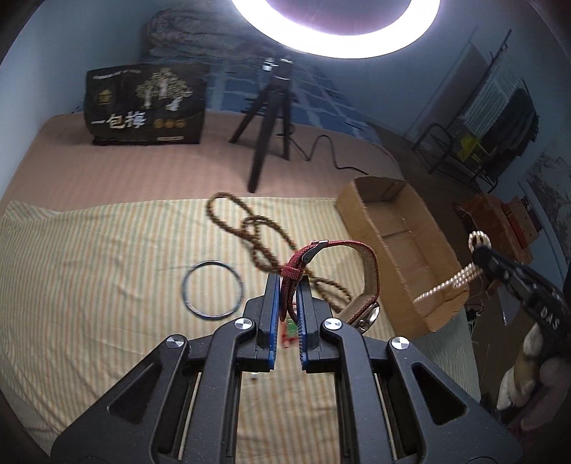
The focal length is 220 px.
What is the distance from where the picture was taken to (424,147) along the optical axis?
1.893 meters

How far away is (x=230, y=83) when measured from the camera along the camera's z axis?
1.962 feet

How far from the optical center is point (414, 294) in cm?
30.5

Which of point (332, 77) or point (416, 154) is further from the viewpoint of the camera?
point (416, 154)

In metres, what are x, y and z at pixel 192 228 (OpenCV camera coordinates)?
(-0.120, 0.004, 0.263)

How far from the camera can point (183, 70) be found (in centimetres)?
25.0

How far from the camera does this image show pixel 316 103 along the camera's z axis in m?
0.696

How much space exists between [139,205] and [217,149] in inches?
7.10

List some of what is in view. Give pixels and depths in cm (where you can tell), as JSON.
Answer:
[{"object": "black printed bag", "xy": [147, 103], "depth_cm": 26.8}, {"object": "dark bangle", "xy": [212, 289]}, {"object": "long wooden bead necklace", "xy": [257, 232]}, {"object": "open cardboard box", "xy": [403, 246], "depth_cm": 36.5}, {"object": "black tripod", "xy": [271, 117], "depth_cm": 28.7}, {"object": "red-corded green pendant", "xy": [288, 331], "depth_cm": 22.7}]

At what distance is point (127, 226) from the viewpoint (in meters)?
0.230

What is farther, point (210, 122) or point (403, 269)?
point (210, 122)

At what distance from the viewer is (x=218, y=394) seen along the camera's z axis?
0.046 metres

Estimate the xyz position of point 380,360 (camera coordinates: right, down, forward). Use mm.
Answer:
(34, 48, 62)

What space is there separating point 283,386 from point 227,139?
1.355 ft

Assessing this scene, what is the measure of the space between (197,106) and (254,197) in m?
0.184

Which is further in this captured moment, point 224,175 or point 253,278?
point 224,175

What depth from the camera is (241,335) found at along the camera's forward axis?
0.073 meters

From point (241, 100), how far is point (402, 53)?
1.539m
